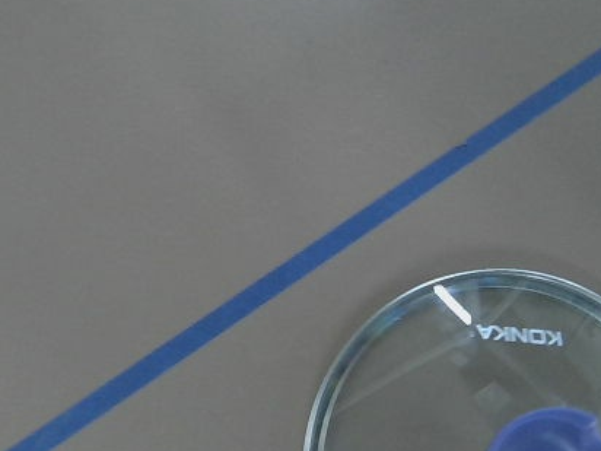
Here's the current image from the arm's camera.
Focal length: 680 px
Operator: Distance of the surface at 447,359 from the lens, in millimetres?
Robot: 304 millimetres.
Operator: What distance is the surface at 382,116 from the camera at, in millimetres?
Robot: 322 millimetres.
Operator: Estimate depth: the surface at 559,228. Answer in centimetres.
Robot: 31.9 centimetres.
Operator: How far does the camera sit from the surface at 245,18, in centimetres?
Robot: 32.6 centimetres.
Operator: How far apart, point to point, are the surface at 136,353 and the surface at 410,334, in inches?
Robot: 4.8 inches.
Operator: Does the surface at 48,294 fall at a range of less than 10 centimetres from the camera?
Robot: No.
